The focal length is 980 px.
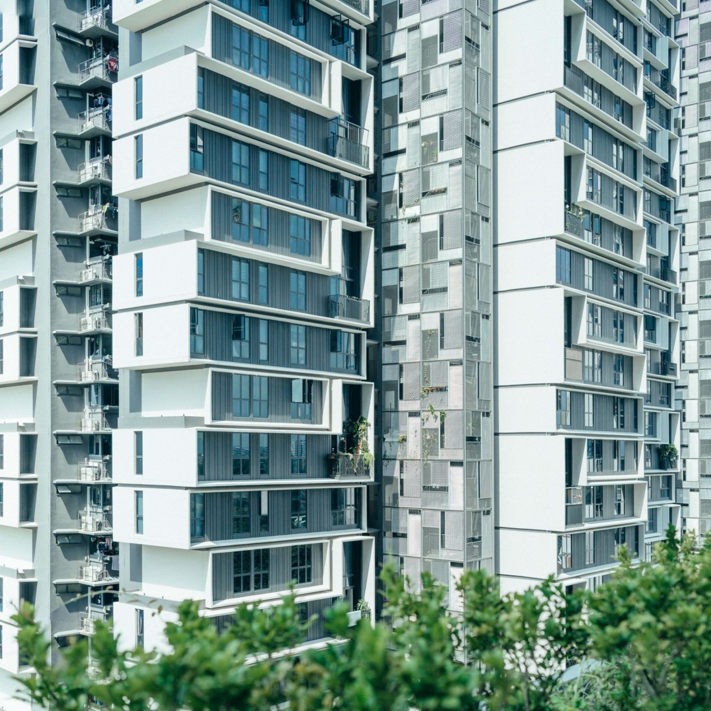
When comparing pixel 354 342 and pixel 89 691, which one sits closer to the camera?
pixel 89 691

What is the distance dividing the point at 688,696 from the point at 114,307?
26265 millimetres

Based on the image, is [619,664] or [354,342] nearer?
[619,664]

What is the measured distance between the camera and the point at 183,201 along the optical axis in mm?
37938

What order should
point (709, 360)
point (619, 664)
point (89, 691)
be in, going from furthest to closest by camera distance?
point (709, 360) > point (619, 664) > point (89, 691)

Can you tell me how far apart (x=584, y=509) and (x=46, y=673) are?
116 ft

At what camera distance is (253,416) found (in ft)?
127

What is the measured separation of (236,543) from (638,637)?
2239 centimetres

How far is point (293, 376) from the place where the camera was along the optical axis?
40.1m

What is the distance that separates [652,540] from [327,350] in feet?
97.6

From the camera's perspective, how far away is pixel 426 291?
4550cm

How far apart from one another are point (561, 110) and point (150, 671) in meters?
38.6

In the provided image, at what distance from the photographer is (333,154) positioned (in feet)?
141

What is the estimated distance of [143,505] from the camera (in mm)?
37625

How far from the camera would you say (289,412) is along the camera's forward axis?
40.3 metres

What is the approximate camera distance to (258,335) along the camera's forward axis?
39156 millimetres

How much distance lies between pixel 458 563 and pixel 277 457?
10176 millimetres

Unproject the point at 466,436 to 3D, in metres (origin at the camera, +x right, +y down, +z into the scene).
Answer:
(5.02, 3.67, 44.38)

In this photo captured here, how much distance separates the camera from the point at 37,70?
47.1 metres

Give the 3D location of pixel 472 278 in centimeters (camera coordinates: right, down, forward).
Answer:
(537, -352, 4509)

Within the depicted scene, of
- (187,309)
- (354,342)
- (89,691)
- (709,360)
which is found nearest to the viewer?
(89,691)

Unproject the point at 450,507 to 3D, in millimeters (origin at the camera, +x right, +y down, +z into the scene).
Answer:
(4273, 6840, 44219)
